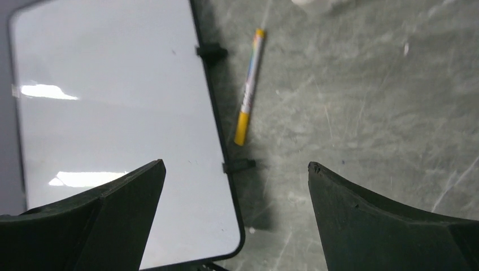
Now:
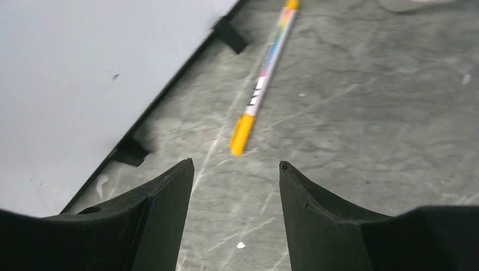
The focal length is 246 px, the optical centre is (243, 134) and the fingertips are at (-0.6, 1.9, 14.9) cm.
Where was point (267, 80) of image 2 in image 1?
[251, 85]
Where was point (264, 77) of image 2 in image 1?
[248, 84]
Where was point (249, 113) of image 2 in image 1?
[244, 111]
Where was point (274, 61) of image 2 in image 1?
[253, 72]
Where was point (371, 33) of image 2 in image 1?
[316, 35]
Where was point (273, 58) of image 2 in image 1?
[252, 69]
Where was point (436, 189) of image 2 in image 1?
[416, 165]
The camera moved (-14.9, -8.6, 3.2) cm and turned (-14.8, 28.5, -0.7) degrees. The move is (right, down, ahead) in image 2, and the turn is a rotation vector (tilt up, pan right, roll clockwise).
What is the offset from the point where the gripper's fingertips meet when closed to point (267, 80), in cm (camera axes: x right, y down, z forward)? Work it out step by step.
Same point in image 1: (251, 85)
Lens distortion: small
Corrected for the turn = (251, 85) rotated by (14.8, -28.5, 0.7) degrees = (114, 0)
Parallax in x = 114 - 267 = -153 px
Pixels from centre = 114 - 243 = -129 px
Depth = (focal length × move right - pixels from centre × move ahead) / parallax = (246 × (-14.9) - (-129) × 3.2) / (-153) = (-3665.4 - (-412.8)) / (-153) = -3252.6 / (-153) = 21.3 cm
Right of the camera = (x - centre x) × depth / focal length = (267 - 243) × 21.3 / 246 = 2.1 cm
Down from the camera = (y - centre y) × depth / focal length = (80 - 134) × 21.3 / 246 = -4.7 cm
Offset = (right, down, depth) - fingertips = (2.1, -4.7, 21.3) - (-0.6, 1.9, 14.9) = (2.7, -6.6, 6.4) cm
Is that point where the fingertips would close? no
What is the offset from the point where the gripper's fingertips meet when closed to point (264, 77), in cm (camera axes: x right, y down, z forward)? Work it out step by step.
Same point in image 1: (248, 84)
Lens distortion: small
Corrected for the turn = (248, 84) rotated by (14.8, -28.5, 0.7) degrees = (110, -2)
Parallax in x = 110 - 264 = -154 px
Pixels from centre = 110 - 243 = -133 px
Depth = (focal length × move right - pixels from centre × move ahead) / parallax = (246 × (-14.9) - (-133) × 3.2) / (-154) = (-3665.4 - (-425.6)) / (-154) = -3239.8 / (-154) = 21.0 cm
Right of the camera = (x - centre x) × depth / focal length = (264 - 243) × 21.0 / 246 = 1.8 cm
Down from the camera = (y - centre y) × depth / focal length = (77 - 134) × 21.0 / 246 = -4.9 cm
Offset = (right, down, depth) - fingertips = (1.8, -4.9, 21.0) - (-0.6, 1.9, 14.9) = (2.4, -6.8, 6.1) cm
Is that point where the fingertips would close? no
